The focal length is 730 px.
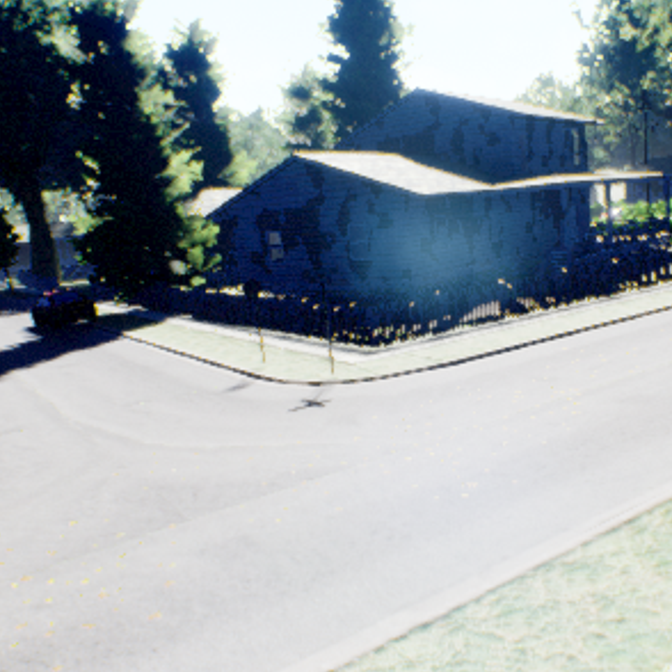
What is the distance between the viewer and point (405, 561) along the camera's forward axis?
26.9 feet

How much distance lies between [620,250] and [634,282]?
995cm

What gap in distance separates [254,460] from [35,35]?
61.1 meters

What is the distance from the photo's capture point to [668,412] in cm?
1195

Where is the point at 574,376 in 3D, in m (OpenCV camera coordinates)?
(5.23, 0.87, 15.25)

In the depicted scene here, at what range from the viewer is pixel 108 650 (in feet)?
24.3

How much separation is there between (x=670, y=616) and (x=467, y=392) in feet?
29.9

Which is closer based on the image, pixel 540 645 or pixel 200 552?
pixel 540 645

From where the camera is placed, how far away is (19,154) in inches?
2480

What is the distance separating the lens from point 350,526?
9.33 metres

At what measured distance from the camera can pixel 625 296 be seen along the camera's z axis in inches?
989

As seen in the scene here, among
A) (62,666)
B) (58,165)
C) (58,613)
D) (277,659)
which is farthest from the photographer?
(58,165)

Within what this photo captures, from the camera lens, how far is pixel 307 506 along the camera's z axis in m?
10.2

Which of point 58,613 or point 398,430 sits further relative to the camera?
point 398,430

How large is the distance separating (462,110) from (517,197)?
5.48m

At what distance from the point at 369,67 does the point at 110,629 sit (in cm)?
5593

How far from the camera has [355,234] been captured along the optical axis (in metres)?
43.1

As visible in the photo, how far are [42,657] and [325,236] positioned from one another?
26.6 meters

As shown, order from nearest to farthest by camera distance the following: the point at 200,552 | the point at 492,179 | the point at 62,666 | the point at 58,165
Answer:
1. the point at 62,666
2. the point at 200,552
3. the point at 492,179
4. the point at 58,165

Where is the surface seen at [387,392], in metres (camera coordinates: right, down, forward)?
(1.21, 1.24, 15.98)

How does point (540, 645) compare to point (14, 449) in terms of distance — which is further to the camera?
point (14, 449)

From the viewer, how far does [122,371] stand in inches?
897

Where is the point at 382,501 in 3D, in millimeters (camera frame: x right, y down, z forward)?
(694, 2273, 9971)
